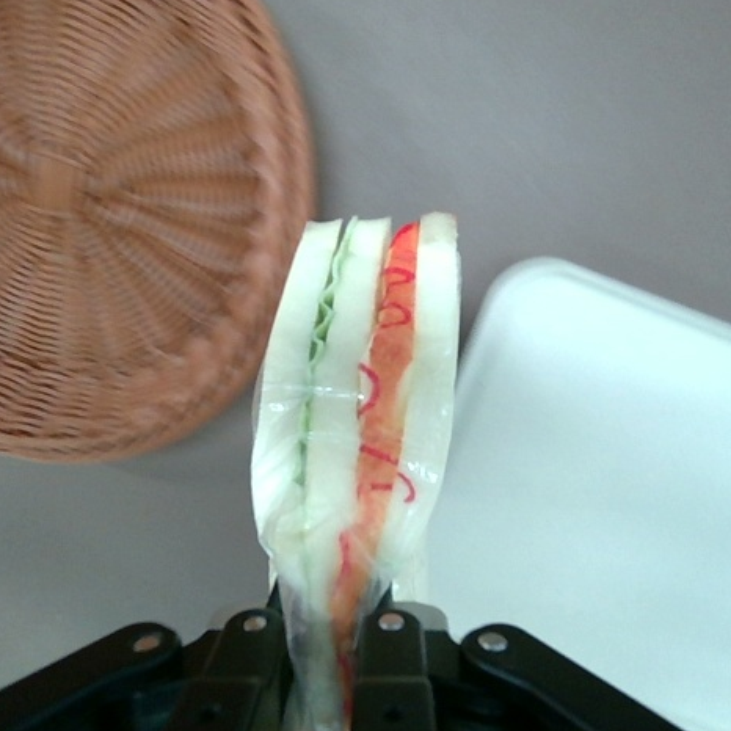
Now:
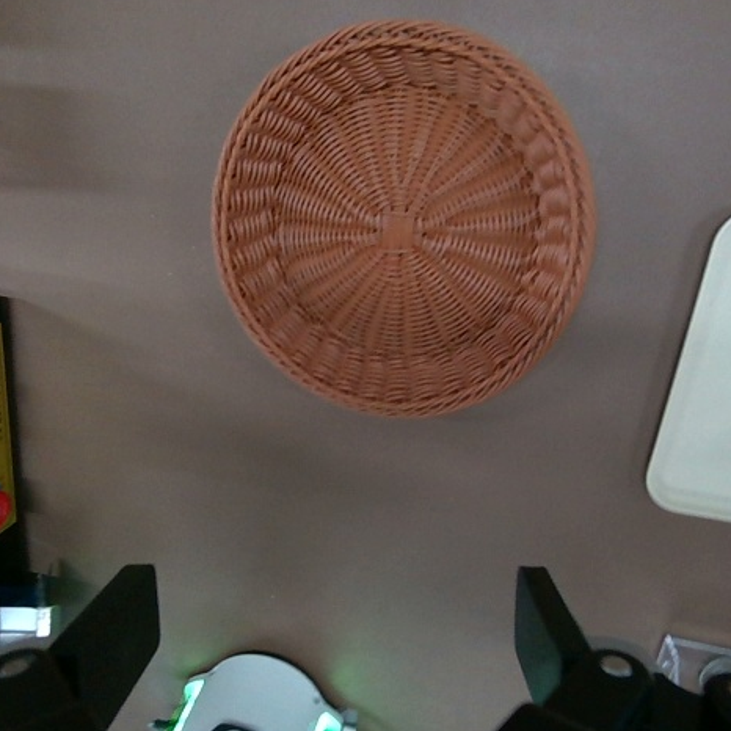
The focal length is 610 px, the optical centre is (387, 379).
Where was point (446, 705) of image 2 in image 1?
out of view
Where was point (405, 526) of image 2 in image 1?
[48, 601]
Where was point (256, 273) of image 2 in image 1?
out of view
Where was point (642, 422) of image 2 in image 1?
hidden
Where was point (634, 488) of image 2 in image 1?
hidden
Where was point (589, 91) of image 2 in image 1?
[349, 47]
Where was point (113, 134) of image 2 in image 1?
out of view
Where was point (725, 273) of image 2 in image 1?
[497, 341]
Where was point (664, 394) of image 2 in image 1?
hidden
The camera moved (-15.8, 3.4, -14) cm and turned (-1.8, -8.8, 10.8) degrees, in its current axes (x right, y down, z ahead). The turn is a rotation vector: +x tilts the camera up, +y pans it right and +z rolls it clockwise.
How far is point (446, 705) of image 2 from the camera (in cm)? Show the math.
In image 1: out of view, so can't triangulate
Depth: about 66.8 cm
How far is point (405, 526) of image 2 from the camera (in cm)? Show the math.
In image 1: (48, 601)
Lens distortion: small
Corrected for the turn = (48, 601) rotated by (1.8, 8.8, -10.8) degrees = (205, 613)
Shift in x = 205 - 405 = -200 px
Pixels from centre = 205 - 387 = -182 px
Depth = (focal length * move right - pixels from centre * move ahead) / shift = (610 * (-15.8) - (-182) * (-14)) / (-200) = (-9638 - 2548) / (-200) = -12186 / (-200) = 60.9 cm
